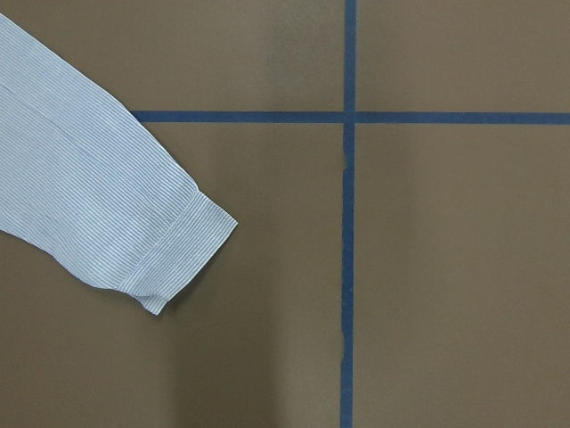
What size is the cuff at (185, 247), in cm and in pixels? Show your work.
Physical size ≈ 10.3 cm
Edges: (140, 302), (219, 207)
Apparent size = √((219 - 140)² + (302 - 207)²) = 124 px
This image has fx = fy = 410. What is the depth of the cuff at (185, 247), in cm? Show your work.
Depth = focal length × physical size / apparent size = 410 × 10.3 / 124 = 34.1 cm
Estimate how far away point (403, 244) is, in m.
0.347
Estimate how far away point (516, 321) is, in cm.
33.9
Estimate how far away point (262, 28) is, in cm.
36.4
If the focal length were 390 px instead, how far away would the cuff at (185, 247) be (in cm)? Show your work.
Depth = focal length × physical size / apparent size = 390 × 10.3 / 124 = 32.4 cm
